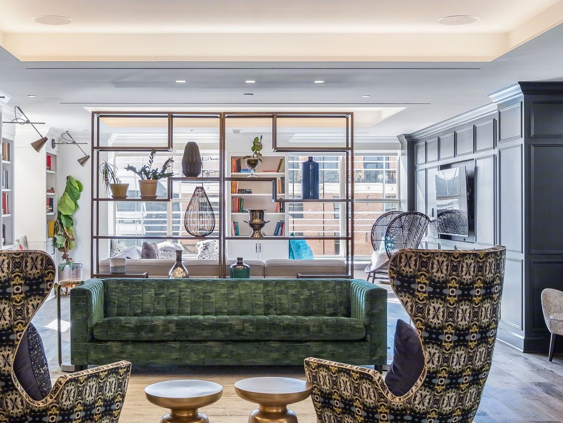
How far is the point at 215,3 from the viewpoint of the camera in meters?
4.50

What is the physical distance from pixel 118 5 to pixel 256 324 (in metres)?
2.53

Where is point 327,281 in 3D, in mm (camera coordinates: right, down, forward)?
(383, 592, 5629)

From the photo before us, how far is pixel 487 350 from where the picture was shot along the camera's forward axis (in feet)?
10.2

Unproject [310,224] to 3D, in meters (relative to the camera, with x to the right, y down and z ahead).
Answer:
(0.48, 0.22, 11.35)

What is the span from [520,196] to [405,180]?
4.40m

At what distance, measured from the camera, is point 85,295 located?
16.0ft

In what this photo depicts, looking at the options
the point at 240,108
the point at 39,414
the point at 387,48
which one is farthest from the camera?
the point at 240,108

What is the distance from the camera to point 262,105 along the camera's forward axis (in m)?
7.44

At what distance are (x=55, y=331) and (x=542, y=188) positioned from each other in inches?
196

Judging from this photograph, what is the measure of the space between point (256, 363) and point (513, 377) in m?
2.01

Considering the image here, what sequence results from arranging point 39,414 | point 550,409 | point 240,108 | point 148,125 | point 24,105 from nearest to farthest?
point 39,414
point 550,409
point 24,105
point 240,108
point 148,125

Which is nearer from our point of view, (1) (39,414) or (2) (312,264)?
(1) (39,414)

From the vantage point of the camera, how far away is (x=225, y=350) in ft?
16.6

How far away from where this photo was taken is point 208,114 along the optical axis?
22.0 feet

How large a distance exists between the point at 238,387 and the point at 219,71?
3.03 m

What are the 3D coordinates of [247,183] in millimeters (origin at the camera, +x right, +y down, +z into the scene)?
(-540, -436, 10445)

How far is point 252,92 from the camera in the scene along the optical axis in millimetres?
6543

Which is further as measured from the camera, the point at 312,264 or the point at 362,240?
the point at 362,240

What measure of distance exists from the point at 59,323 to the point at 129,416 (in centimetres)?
151

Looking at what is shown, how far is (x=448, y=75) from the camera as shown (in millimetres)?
5717

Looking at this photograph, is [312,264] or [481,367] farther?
[312,264]

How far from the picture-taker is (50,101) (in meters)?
6.97
